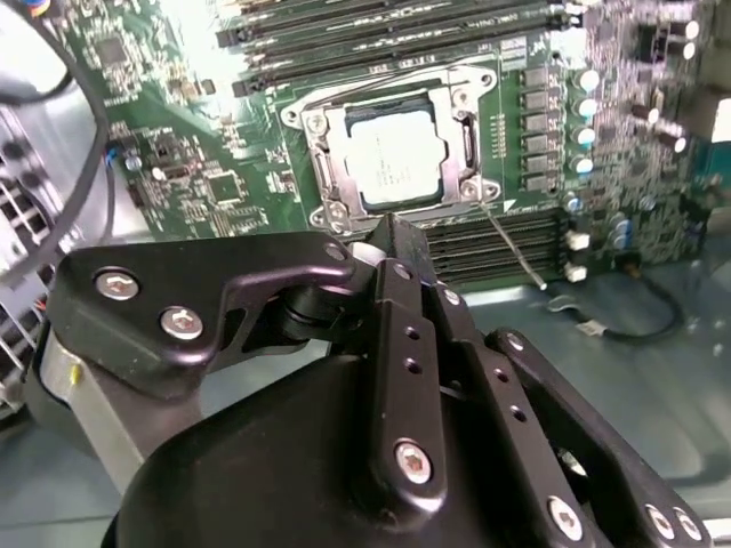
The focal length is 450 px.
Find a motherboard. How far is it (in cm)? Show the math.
Pixel: (265, 114)
Opposite edges: (113, 144), (711, 144)
Size in pixels = 711 − 113 = 598 px
Real size ≈ 30.2 cm
Depth = focal length × real size / size in pixels = 450 × 30.2 / 598 = 22.7 cm
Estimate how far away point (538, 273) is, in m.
0.266
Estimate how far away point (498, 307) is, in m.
0.266
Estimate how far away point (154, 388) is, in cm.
7.1
